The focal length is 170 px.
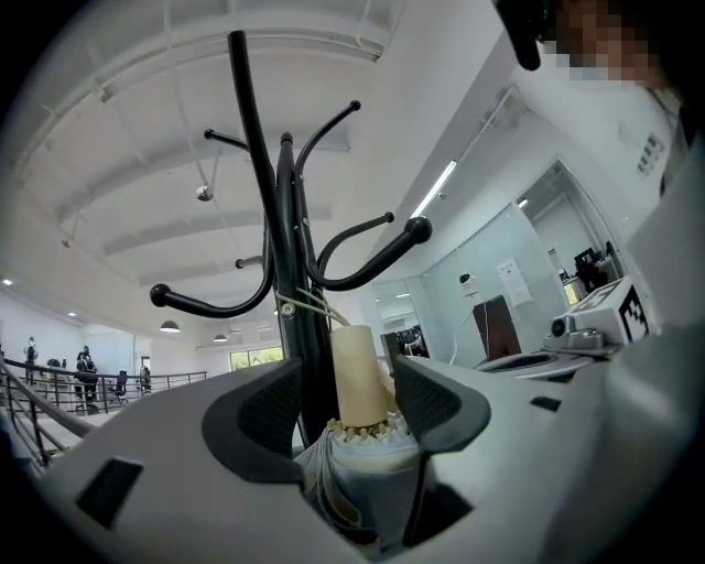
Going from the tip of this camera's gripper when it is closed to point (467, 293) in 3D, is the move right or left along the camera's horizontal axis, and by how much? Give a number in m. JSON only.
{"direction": "right", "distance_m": 0.574}

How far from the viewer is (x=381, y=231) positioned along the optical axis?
5.036ft

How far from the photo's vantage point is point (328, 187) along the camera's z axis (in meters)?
2.460

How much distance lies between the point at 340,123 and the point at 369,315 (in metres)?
3.085

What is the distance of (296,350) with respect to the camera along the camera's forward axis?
122 millimetres

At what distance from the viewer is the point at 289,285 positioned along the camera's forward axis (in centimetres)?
13.6

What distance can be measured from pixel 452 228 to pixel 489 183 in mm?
1012

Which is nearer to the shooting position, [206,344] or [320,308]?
[320,308]

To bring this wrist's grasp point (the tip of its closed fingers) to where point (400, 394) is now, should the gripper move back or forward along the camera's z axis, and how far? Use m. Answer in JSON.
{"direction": "back", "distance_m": 0.032}

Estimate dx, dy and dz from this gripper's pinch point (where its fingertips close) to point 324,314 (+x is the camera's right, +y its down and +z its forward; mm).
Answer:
(-28, -25, 23)

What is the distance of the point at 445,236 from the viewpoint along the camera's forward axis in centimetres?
281.7

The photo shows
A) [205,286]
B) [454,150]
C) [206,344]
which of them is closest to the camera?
[454,150]

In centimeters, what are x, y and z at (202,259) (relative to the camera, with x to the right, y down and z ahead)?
(-323.6, -43.7, 296.0)

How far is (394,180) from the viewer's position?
120.9 centimetres

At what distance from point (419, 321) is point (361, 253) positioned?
238.2cm

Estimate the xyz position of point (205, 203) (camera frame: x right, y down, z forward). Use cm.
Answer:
(-222.7, -118.1, 197.5)

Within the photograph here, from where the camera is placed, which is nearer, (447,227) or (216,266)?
(447,227)

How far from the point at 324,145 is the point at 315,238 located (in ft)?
6.398

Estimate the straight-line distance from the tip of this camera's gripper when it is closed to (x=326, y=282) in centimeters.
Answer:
6.4

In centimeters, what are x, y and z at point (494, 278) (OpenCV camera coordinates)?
(230.8, -1.7, 217.0)

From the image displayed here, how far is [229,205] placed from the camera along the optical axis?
218.3 cm

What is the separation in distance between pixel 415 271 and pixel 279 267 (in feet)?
13.514

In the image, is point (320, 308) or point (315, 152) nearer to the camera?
point (320, 308)

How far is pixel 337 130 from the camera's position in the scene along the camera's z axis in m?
1.658

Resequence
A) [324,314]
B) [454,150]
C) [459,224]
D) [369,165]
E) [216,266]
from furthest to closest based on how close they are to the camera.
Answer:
[216,266]
[459,224]
[369,165]
[454,150]
[324,314]

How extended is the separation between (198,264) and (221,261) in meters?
0.591

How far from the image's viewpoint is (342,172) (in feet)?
7.370
